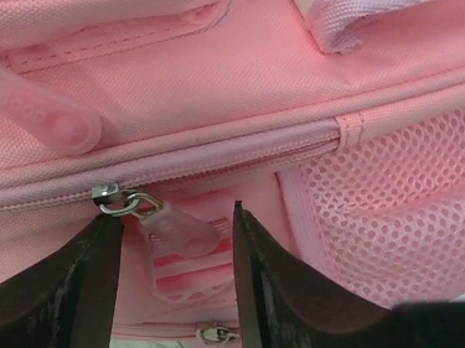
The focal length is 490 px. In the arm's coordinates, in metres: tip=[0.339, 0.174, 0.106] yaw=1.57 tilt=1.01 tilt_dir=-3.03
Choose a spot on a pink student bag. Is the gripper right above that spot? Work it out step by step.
Pink student bag: at (45, 43)
Spot straight below the gripper: (175, 221)
Offset right in the picture: about -0.022 m
Offset up in the picture: about 0.042 m
Picture right, in the arm's axes = (cos(yaw), sin(yaw)) = (cos(1.57), sin(1.57)) = (0.001, 1.000)
Picture up, in the arm's axes = (-sin(yaw), cos(yaw)) = (-1.000, 0.001)
Move = offset right * picture right + offset up * picture up = -0.022 * (0.001, 1.000) + 0.042 * (-1.000, 0.001) = (-0.042, -0.022) m
New position = tip + move = (0.339, 0.174) + (-0.042, -0.022) = (0.297, 0.152) m
Distance to move = sqrt((-0.042)^2 + (-0.022)^2) = 0.047 m
Lined up (within 0.02 m)? 0.047 >= 0.02, so no
